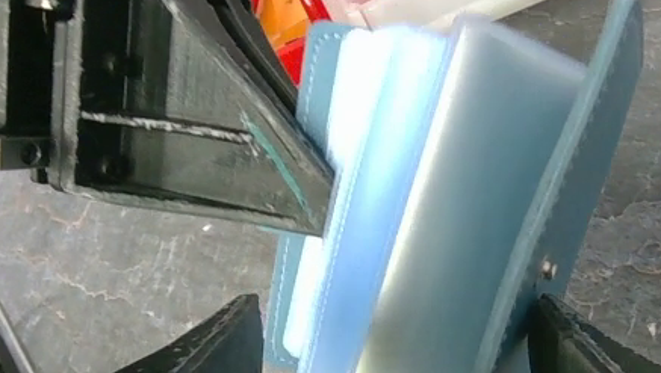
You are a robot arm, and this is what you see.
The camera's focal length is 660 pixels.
3D dist pixel (462, 181) to pixel (203, 49) (metres):
0.09
depth of pixel (462, 181) (metres):
0.15
pixel (203, 49) compared to pixel (15, 310), nearer:
pixel (203, 49)
pixel (23, 334) z distance from camera (metres):
0.53
true distance pixel (332, 80) to pixel (15, 310) (metres):
0.47
pixel (229, 183) range from camera (metres):
0.19
pixel (345, 138) observed depth (metres):
0.18
